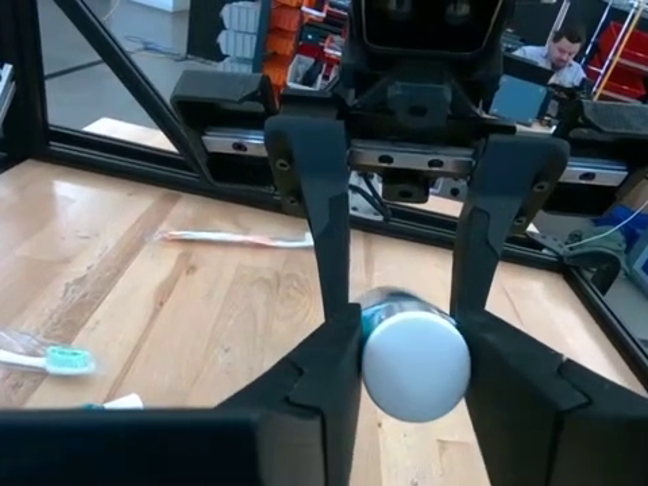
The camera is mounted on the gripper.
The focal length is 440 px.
**Question:** Depth estimate for the surface at x=7, y=253, please. Measure in cm.
**Answer:** Around 40.5 centimeters.

**Question:** What's the camera's distance to the surface at x=154, y=258 in cm?
**Answer:** Around 44.3 centimeters.

**Question:** Determine whether the surface at x=266, y=309 is located at a distance greater than 90 centimeters from the camera. Return a boolean.
**Answer:** False

**Question:** Please report the distance between the lens and the surface at x=309, y=251. Measure in cm.
**Answer:** Around 51.5 centimeters.

**Question:** Depth check: which is nearer the camera, the surface at x=473, y=19 or the surface at x=62, y=281?
**Answer:** The surface at x=473, y=19.

**Question:** At what distance from the camera does the surface at x=386, y=284 appear in cm?
**Answer:** Around 49.2 centimeters.

**Question:** Estimate, in the real 3D scene, the distance from the surface at x=309, y=251 to the surface at x=62, y=281. Measure in cm.
**Answer:** Around 24.0 centimeters.

